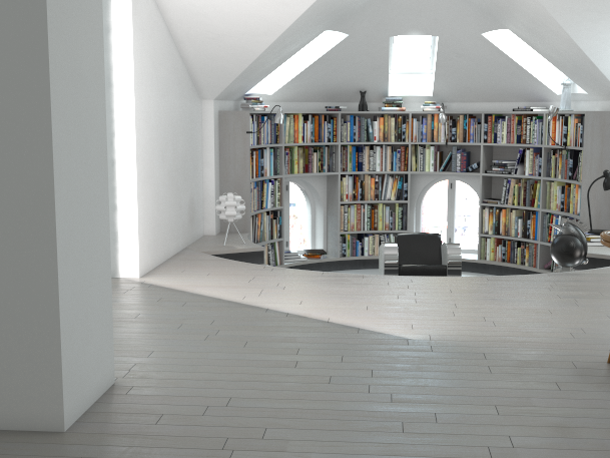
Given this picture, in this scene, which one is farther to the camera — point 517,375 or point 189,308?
point 189,308

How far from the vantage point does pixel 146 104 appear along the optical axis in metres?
7.43

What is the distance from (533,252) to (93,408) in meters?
7.80

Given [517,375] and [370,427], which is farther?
[517,375]

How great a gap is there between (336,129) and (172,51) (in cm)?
349

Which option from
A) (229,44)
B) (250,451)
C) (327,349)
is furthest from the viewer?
(229,44)

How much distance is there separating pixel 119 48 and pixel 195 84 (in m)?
2.28

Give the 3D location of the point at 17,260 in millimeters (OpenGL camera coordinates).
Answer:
(-1181, -128, -3645)

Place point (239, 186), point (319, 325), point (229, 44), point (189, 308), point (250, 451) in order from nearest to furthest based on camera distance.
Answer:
1. point (250, 451)
2. point (319, 325)
3. point (189, 308)
4. point (229, 44)
5. point (239, 186)

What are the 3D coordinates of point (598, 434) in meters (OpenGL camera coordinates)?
(1.23, -0.86, -3.70)

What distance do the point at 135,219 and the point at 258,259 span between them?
202 cm

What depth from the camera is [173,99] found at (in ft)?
27.5

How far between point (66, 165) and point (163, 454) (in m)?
1.26

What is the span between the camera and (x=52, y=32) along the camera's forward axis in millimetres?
3564

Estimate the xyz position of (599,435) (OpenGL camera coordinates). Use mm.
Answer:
(1231, -863, -3690)

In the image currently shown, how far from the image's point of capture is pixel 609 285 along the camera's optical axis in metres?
6.97

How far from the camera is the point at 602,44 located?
320 inches

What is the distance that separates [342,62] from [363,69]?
37 cm

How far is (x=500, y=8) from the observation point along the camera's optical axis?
8815 mm

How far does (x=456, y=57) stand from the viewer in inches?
423

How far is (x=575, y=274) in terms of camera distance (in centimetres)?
745

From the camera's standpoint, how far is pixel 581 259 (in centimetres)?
810

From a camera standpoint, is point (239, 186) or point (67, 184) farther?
point (239, 186)
